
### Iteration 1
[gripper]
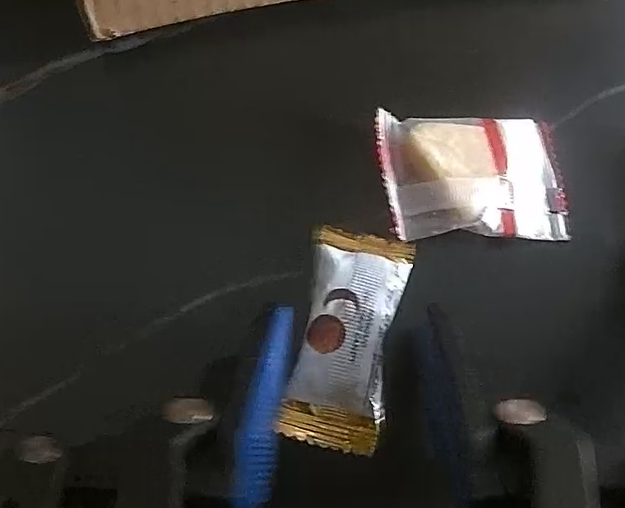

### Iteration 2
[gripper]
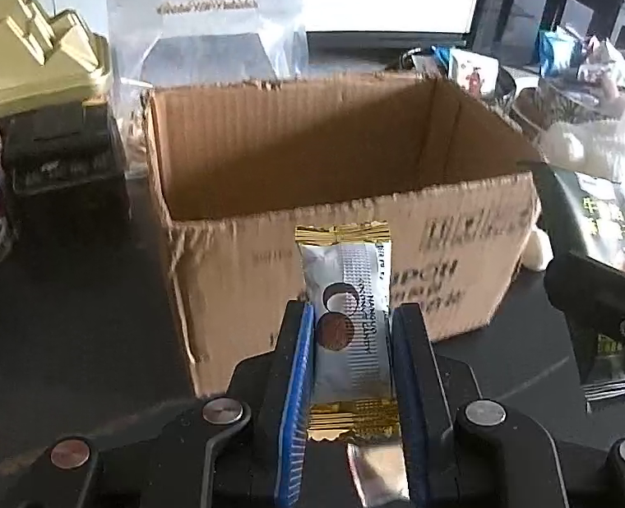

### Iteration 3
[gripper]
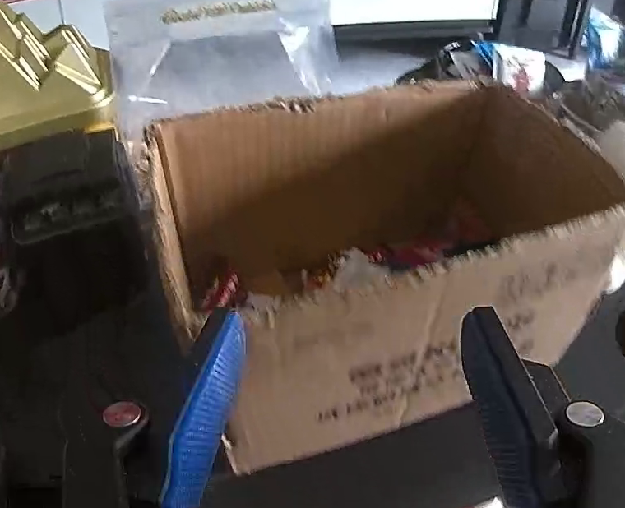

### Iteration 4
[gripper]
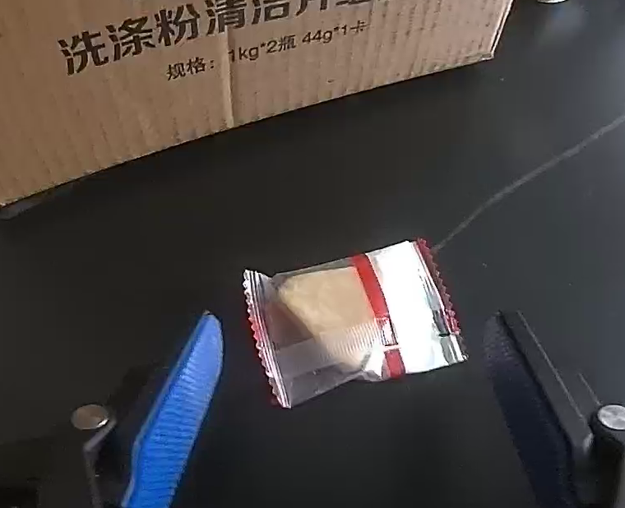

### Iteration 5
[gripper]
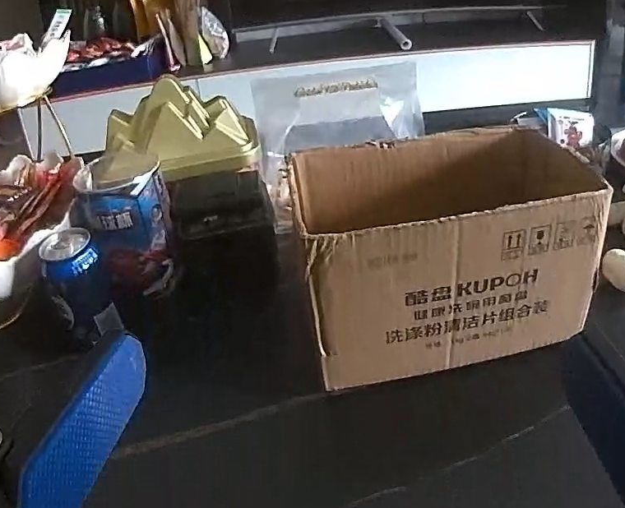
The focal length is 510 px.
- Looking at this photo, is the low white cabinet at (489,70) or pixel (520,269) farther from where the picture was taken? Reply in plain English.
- That's the low white cabinet at (489,70).
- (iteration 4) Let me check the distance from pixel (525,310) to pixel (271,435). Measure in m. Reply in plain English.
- Just about 0.091 m.
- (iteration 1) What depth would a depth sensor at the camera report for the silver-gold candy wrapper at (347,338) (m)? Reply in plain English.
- 0.122 m or so.
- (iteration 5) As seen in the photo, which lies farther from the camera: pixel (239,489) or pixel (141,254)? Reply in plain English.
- It's pixel (141,254).
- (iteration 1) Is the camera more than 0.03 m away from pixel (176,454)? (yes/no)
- Yes.
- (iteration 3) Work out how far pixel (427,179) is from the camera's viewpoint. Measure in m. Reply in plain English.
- Estimated at 0.357 m.
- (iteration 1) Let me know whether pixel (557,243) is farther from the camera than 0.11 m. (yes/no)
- Yes.
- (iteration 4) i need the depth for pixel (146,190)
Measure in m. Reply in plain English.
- About 0.176 m.
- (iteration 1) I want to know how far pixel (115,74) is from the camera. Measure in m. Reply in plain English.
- Approximately 0.159 m.
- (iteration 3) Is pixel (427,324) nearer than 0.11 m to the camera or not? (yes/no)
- No.
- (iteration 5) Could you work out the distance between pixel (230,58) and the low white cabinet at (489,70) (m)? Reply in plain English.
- ~0.839 m
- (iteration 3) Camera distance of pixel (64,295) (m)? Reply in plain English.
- Close to 0.369 m.
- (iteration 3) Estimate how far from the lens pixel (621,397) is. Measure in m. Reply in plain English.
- Roughly 0.306 m from the viewpoint.
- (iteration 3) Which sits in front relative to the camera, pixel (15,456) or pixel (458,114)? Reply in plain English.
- Pixel (15,456) is closest.
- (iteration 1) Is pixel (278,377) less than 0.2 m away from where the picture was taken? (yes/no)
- Yes.
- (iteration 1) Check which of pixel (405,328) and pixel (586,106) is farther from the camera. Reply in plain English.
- Pixel (586,106) is farther.
